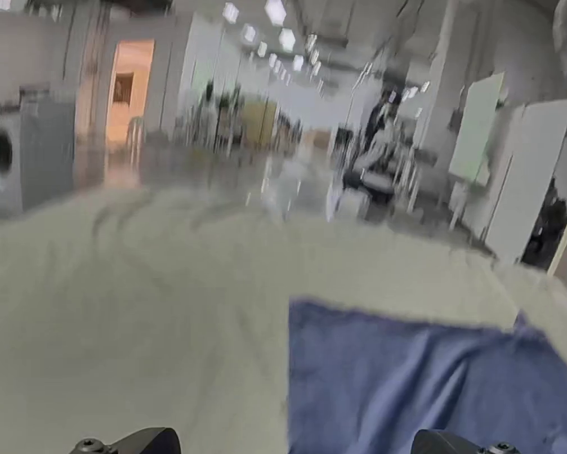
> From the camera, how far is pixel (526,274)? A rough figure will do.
Around 104cm.
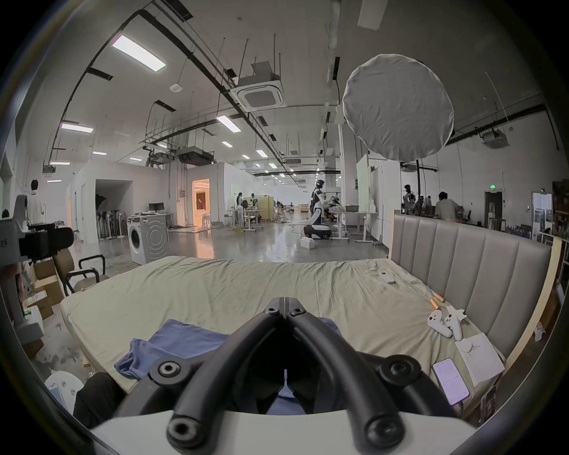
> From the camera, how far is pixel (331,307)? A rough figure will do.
Around 64cm.
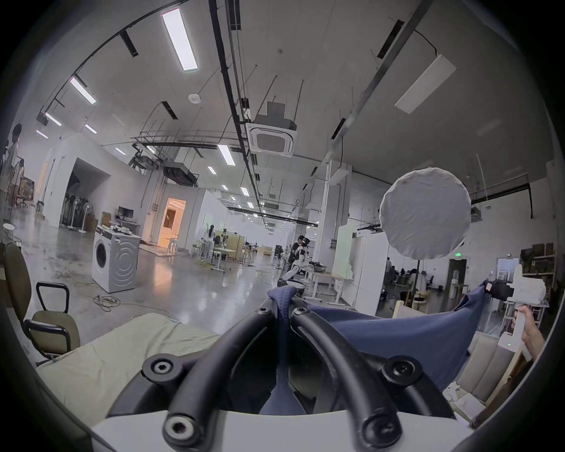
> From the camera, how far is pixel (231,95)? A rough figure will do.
Around 238cm.
